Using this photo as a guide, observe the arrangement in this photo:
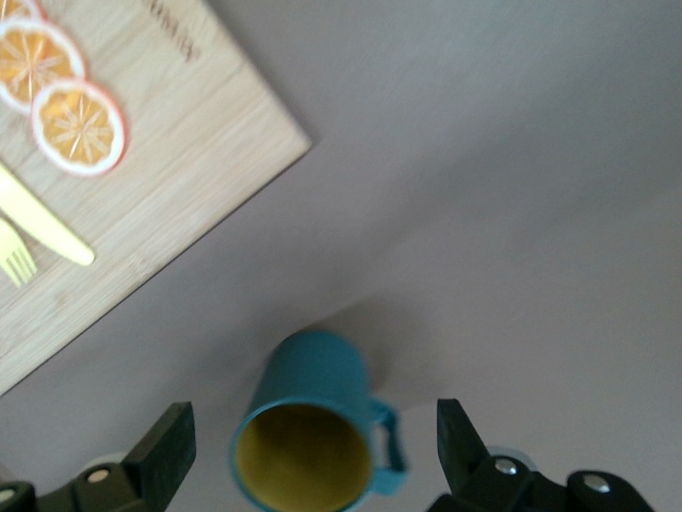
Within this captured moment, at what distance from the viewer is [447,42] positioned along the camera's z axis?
265 mm

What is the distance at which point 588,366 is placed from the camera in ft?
1.024

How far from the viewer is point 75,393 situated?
0.330 metres

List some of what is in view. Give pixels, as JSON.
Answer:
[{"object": "cup", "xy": [309, 437]}]

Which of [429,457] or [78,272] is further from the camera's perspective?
[429,457]

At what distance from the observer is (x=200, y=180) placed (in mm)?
271

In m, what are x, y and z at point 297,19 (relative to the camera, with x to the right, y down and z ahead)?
(-0.030, -0.154, 0.265)

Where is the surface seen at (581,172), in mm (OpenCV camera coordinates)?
(163, -58, 280)

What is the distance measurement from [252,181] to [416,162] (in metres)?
0.111

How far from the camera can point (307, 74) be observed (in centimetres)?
27.2

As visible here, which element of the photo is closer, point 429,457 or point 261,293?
point 261,293

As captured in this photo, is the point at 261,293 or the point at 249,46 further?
the point at 261,293

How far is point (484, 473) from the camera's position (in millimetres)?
102

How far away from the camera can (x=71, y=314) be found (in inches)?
11.62

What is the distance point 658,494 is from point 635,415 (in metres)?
0.074

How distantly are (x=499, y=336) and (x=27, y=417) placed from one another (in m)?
0.385

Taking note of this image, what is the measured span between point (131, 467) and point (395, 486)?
0.183 meters

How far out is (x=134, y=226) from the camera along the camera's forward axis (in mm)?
278
